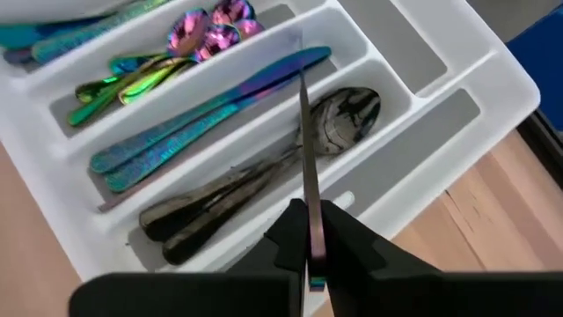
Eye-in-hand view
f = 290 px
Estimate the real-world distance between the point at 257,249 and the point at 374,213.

18.7 cm

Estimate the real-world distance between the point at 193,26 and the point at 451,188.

28.2 cm

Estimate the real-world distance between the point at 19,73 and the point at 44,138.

6.1 cm

